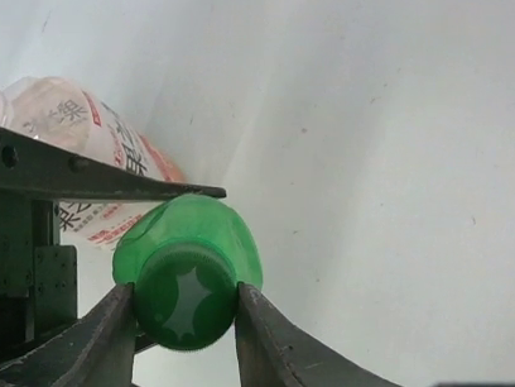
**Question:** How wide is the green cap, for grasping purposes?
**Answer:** 2.8 cm

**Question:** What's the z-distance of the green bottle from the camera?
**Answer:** 13.4 cm

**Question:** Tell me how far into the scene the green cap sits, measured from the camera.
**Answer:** 13.5 cm

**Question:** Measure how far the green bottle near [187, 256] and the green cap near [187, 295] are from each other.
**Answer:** 1.1 cm

